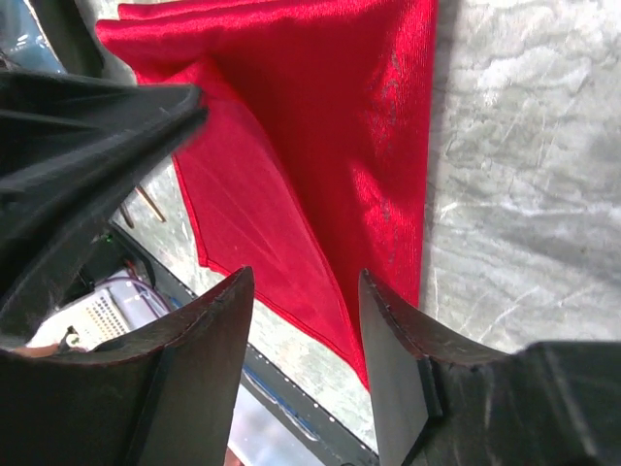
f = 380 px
> Would the gripper still be short of the cloth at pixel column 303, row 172 after advancing 20 cm in the direction it points? Yes or no?
no
